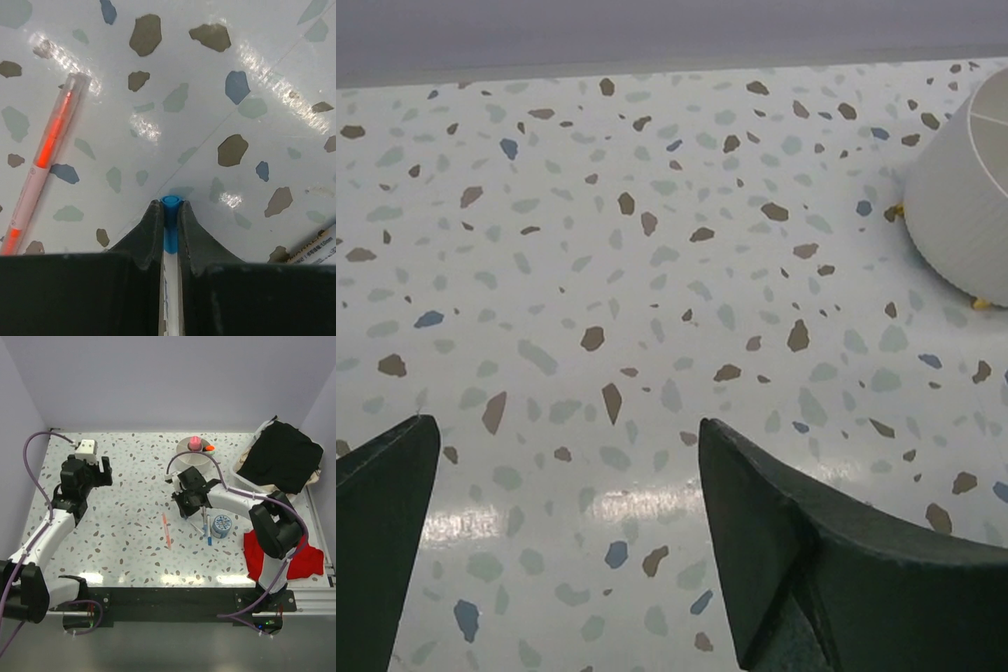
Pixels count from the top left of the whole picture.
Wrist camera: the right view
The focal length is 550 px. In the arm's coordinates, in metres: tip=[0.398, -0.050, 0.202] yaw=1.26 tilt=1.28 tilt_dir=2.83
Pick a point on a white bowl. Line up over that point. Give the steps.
White bowl: at (980, 197)
Where the gripper would land: (574, 518)
Error right in the image ≈ 0.240 m
Error up in the image ≈ 0.174 m
Image right, in the arm's axes = (cos(yaw), sin(yaw)) = (cos(1.26), sin(1.26)) = (0.306, 0.952)
Image up, in the arm's axes = (-sin(yaw), cos(yaw)) = (-0.952, 0.306)
Move = error right · image right + error up · image up = 0.240 · (0.306, 0.952) + 0.174 · (-0.952, 0.306) = (-0.092, 0.282) m
Target = tip + move = (0.398, -0.050) + (-0.092, 0.282) = (0.306, 0.232) m
Length of the move = √((-0.092)² + 0.282²) = 0.297 m
Lined up already (within 0.02 m)? 0.297 ≥ 0.02, so no
